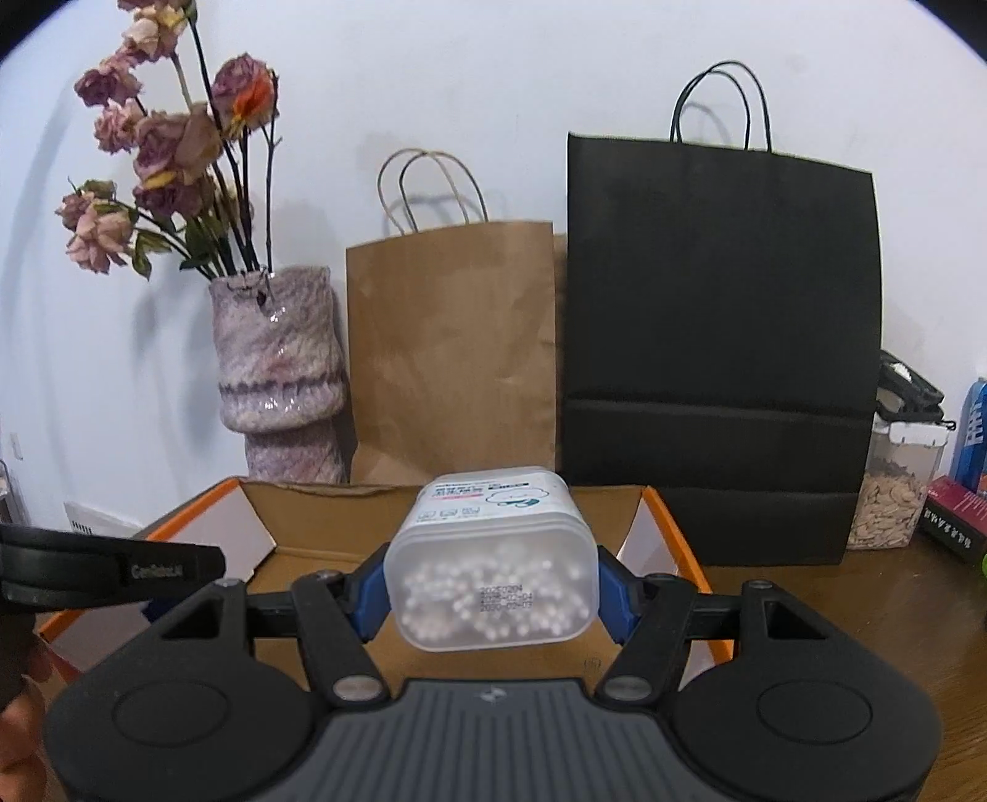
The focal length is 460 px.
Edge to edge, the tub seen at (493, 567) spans 0.054 metres.
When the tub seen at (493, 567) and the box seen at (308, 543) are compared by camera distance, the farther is the box.
